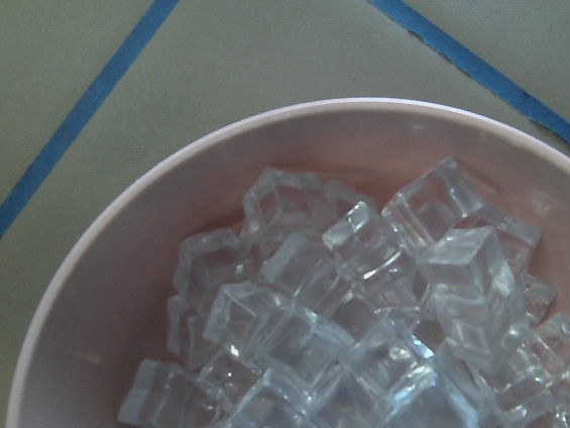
> I'm curious how wide the ice near (x=431, y=204) is. I need it in millimetres.
21
> how long is the ice near (x=431, y=204)
I need it in millimetres.
30
> Find the distance between the ice near (x=431, y=204) and the camera. I need it in millimetres.
162
